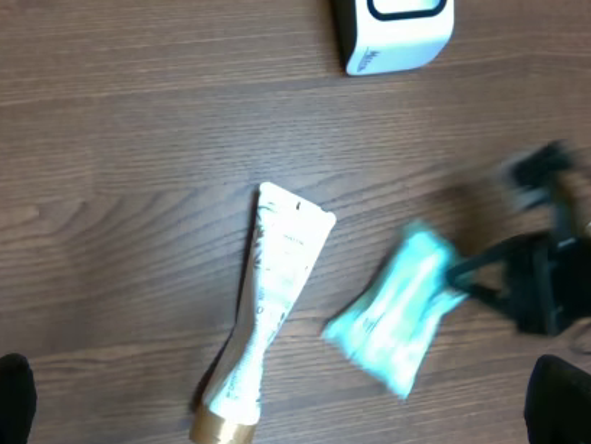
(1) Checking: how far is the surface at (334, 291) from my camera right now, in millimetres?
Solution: 425
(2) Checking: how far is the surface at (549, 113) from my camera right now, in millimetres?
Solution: 485
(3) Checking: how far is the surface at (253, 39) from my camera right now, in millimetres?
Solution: 427
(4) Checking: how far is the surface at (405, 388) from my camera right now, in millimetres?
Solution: 420
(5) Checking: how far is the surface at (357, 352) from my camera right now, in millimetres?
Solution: 411
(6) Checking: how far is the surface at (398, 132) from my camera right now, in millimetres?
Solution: 450
